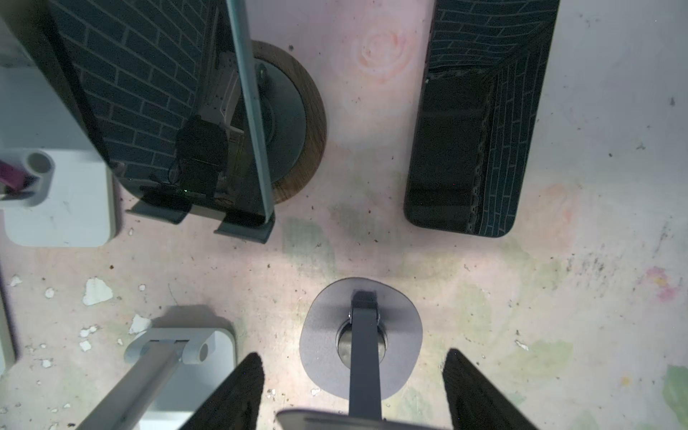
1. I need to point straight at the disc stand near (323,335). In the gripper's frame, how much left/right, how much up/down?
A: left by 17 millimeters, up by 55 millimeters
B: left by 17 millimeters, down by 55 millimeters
B
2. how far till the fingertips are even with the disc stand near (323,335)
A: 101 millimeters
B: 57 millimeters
B
